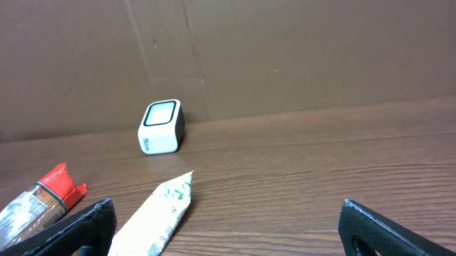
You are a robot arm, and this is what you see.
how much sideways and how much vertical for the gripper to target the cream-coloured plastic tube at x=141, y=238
Left 10.4 cm / down 16.8 cm.
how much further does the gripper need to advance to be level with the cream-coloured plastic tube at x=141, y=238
12.5 cm.
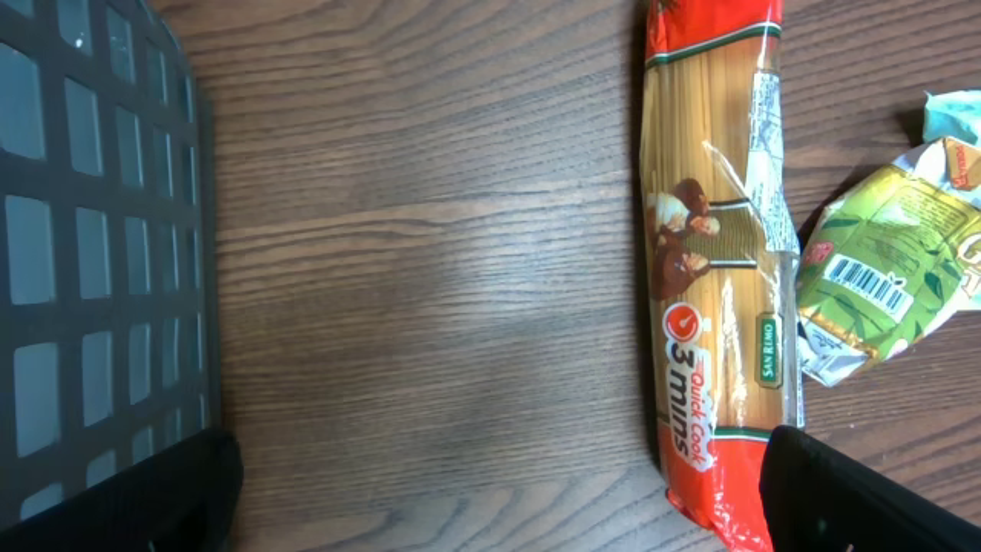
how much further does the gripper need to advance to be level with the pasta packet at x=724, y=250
13.4 cm.
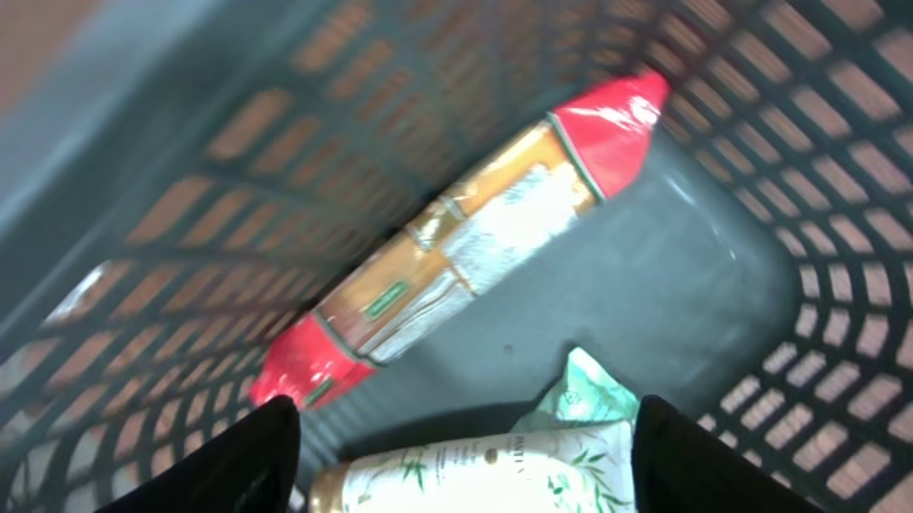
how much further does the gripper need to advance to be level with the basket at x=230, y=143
6.8 cm.
